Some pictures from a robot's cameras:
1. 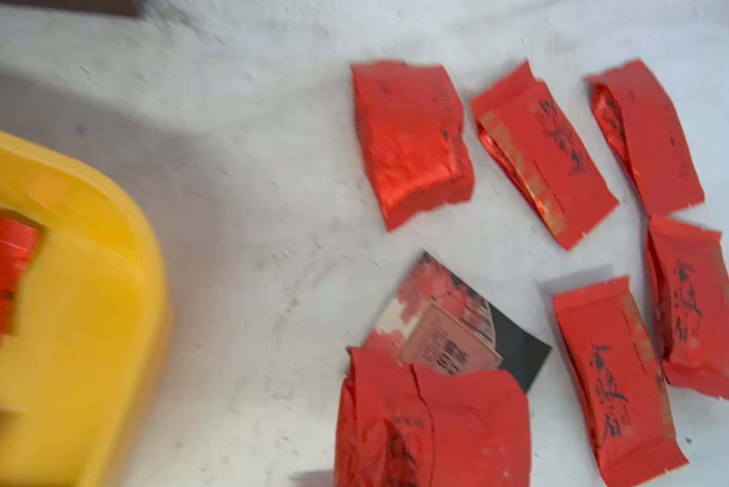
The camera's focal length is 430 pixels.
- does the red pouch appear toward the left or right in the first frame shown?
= right
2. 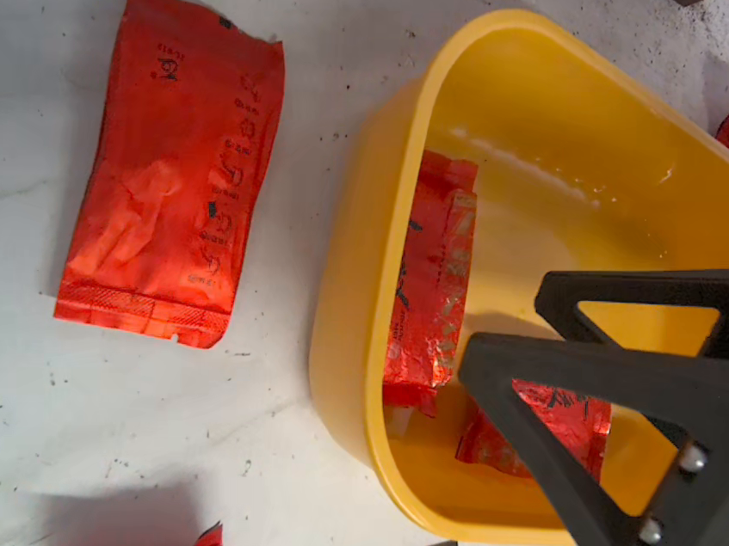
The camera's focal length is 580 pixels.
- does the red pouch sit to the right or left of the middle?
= left
